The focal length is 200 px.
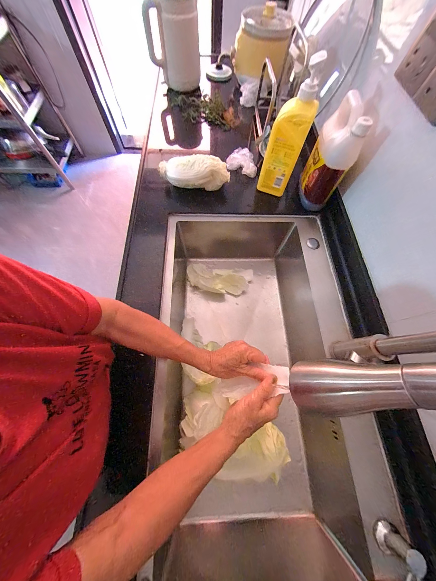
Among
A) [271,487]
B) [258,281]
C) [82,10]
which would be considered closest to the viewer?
[271,487]

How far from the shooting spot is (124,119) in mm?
2044

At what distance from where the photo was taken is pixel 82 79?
1399 millimetres

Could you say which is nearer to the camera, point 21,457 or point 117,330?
point 21,457

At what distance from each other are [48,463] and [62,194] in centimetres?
209.2

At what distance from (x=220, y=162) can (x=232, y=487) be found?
86.9cm

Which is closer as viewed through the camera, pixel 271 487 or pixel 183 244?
pixel 271 487

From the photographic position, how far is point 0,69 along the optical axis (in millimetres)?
1275

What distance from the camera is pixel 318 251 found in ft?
1.823

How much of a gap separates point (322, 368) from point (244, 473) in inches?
17.32

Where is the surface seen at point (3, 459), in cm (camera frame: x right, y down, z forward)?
(-17.0, 13.4, 15.6)

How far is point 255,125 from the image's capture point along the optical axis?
2.778 feet

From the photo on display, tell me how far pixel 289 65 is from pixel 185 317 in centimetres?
89.7

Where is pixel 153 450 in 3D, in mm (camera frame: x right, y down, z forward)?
(-155, 383, 472)

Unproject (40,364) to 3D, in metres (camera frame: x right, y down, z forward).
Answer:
(-0.185, 0.077, 0.205)

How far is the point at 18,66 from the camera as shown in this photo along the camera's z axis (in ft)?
4.126

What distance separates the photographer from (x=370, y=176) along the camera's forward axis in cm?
48.9

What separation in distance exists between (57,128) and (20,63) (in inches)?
15.21

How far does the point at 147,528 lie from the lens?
248 millimetres

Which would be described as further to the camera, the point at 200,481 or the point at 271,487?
the point at 271,487

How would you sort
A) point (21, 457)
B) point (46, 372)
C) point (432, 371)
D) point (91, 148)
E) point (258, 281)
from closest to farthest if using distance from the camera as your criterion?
point (432, 371) < point (21, 457) < point (46, 372) < point (258, 281) < point (91, 148)

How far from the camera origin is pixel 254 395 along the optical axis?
32.1 cm

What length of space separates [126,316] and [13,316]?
142 mm
